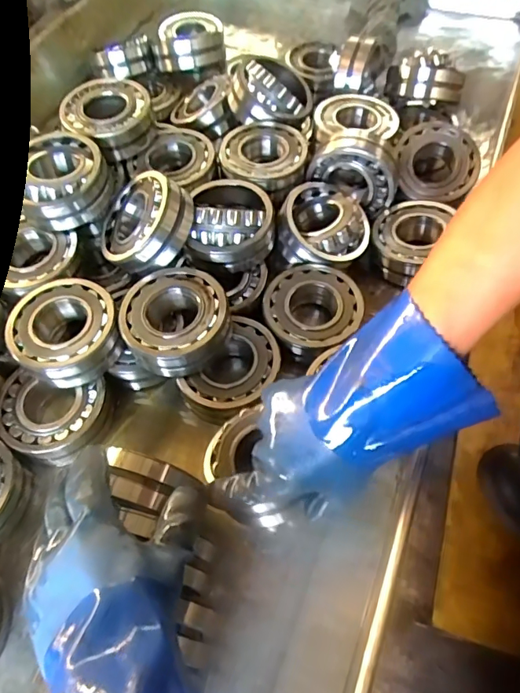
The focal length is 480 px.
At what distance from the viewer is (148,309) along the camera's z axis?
1.722ft

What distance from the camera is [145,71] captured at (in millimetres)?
848

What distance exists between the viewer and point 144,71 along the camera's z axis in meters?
0.847

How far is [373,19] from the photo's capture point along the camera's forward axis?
3.156 feet

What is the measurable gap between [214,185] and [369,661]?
1.724 ft

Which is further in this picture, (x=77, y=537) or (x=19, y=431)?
(x=19, y=431)

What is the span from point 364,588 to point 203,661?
15.5cm

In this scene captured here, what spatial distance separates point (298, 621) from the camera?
16.85 inches

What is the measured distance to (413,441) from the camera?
34.9 cm

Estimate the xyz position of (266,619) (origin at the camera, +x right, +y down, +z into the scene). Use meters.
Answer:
(0.006, 0.244, 0.432)

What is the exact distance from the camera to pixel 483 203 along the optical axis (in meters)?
0.314

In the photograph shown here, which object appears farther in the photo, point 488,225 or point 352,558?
point 352,558

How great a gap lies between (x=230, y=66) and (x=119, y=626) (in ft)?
2.913

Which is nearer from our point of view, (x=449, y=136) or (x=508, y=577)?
(x=508, y=577)

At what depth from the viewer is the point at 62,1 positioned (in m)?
1.086

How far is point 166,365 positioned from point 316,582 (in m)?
0.254

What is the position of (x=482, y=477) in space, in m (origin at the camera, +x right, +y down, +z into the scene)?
(0.274, 0.161, 0.596)

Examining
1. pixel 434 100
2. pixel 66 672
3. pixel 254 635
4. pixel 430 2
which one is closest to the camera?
pixel 66 672

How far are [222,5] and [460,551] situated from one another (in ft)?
3.789

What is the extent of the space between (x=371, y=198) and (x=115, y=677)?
0.577 metres

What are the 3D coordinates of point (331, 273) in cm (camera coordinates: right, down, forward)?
(8.6, -8.8, 58.6)

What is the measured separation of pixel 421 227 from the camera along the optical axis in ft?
2.105

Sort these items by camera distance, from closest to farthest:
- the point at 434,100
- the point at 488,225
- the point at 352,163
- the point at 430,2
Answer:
the point at 488,225, the point at 352,163, the point at 434,100, the point at 430,2
